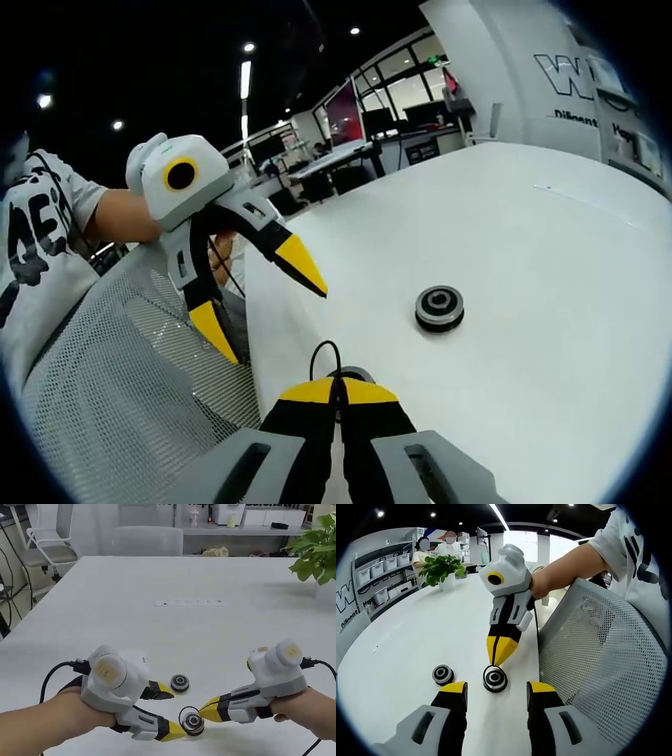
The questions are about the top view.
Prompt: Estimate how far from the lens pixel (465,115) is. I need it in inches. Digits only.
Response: 61.3

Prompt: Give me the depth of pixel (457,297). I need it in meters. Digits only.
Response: 0.166

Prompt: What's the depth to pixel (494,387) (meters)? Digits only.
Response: 0.108

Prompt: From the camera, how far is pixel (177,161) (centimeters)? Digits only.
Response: 11.6

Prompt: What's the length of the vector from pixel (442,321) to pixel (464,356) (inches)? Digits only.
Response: 1.3

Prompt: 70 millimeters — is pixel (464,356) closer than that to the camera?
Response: No

